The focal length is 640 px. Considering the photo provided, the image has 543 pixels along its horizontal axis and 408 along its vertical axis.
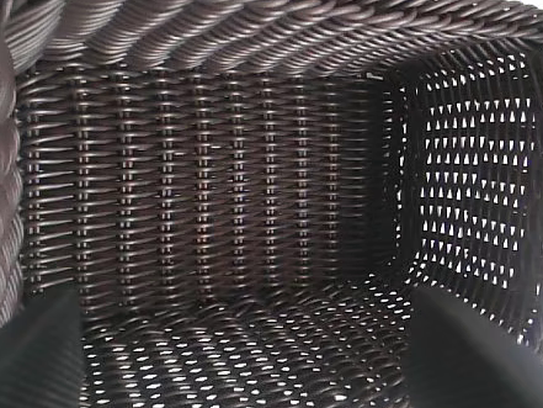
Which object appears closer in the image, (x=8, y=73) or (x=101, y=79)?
(x=8, y=73)

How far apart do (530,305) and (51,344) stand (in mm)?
255

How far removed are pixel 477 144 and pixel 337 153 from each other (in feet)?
0.227

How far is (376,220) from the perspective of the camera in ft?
1.172

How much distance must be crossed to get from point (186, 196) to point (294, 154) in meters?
0.063

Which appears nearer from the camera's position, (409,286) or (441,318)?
(441,318)

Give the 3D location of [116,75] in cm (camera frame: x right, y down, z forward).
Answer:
(-6.7, -5.5, 27.1)

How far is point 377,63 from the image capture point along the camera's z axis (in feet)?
1.022

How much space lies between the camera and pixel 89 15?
7.87 inches

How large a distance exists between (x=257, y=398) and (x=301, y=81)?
154mm

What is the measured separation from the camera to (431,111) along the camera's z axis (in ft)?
1.116

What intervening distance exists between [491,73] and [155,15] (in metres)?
0.174

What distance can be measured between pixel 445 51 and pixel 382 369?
14.5cm

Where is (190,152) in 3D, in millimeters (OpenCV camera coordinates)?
(-38, -24, 294)

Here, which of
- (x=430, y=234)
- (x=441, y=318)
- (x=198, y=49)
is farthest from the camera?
(x=430, y=234)

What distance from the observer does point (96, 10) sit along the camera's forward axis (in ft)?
0.639

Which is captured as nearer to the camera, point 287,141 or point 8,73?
point 8,73

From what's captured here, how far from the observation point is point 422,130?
13.61 inches

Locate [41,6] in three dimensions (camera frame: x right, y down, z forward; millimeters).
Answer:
(-64, -55, 174)

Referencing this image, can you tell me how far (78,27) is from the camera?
0.214m

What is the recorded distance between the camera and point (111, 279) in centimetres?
28.3

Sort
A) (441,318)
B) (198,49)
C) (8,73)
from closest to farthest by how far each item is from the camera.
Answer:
(441,318) < (8,73) < (198,49)

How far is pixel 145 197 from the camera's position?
0.286m
